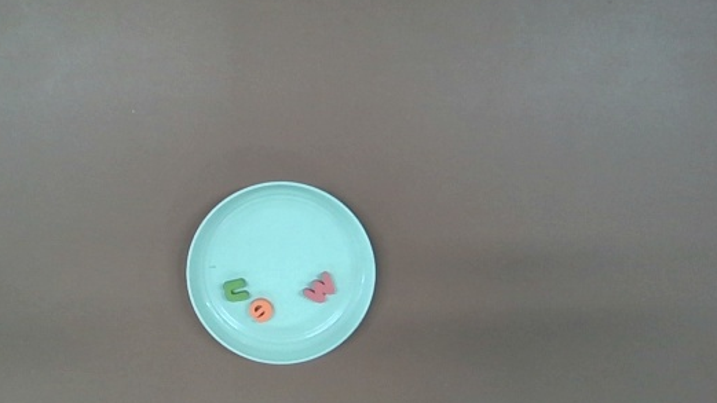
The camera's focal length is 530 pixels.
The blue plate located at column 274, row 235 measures 7.9 inches across.
